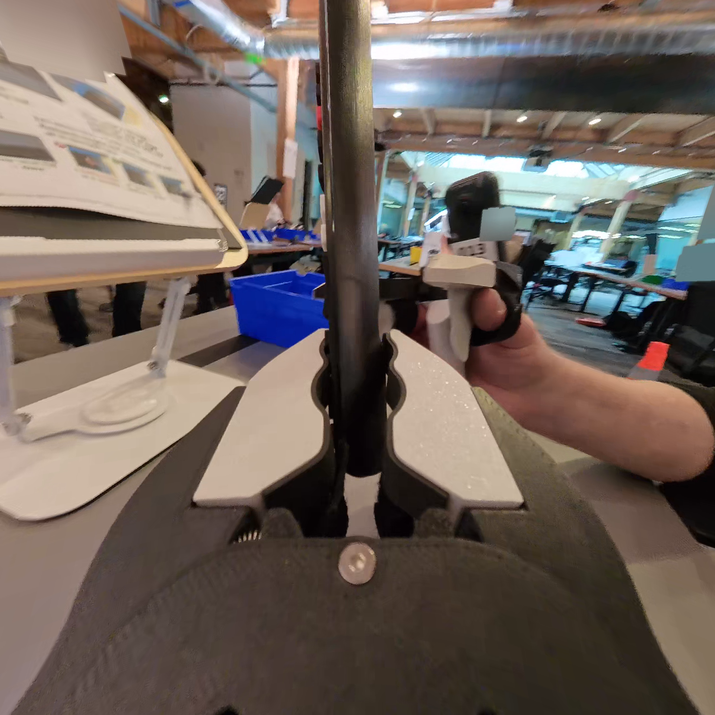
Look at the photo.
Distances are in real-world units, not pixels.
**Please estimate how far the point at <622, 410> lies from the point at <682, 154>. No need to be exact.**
About 297 in.

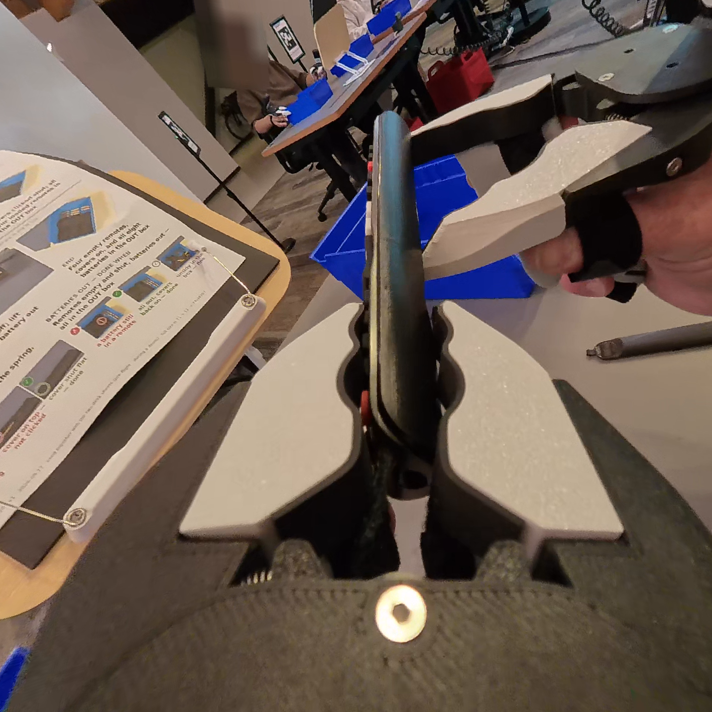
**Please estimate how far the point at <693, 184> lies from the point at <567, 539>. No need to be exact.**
About 6 in.

